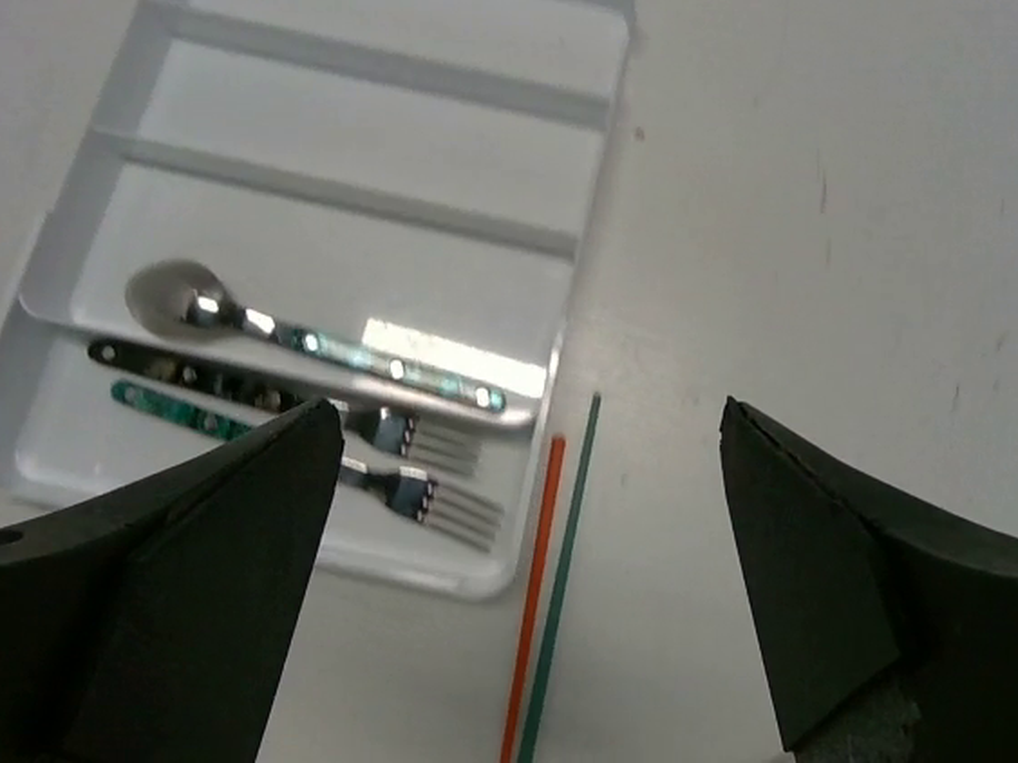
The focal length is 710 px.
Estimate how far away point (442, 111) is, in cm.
40.6
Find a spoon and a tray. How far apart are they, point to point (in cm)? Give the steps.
Spoon: at (174, 297), depth: about 37.1 cm
Tray: at (351, 116), depth: about 40.4 cm
Gap across the image: about 13.5 cm
Depth gap = 40.4 - 37.1 = 3.3 cm
Total distance = sqrt(gap across the image^2 + depth gap^2) = sqrt(13.5^2 + 3.3^2) = 13.9 cm
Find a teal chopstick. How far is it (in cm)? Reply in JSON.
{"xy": [532, 722], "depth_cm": 34.3}
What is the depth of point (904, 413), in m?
0.38
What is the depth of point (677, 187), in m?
0.40
